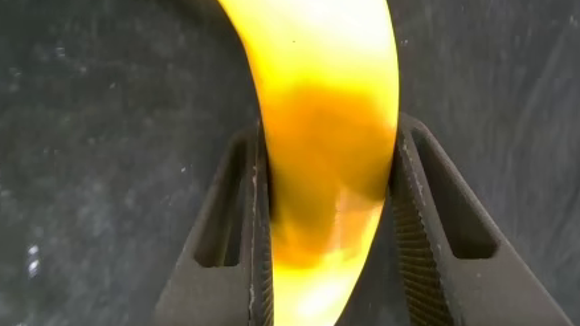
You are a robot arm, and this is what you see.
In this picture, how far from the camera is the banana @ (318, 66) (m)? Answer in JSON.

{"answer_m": 0.093}

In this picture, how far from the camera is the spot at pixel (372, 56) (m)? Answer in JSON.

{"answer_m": 0.096}

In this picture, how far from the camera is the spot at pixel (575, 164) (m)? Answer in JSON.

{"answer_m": 0.329}

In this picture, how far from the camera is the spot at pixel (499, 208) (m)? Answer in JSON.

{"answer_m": 0.290}

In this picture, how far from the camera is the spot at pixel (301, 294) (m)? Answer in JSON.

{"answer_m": 0.130}

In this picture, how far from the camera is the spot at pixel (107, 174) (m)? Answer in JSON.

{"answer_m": 0.170}

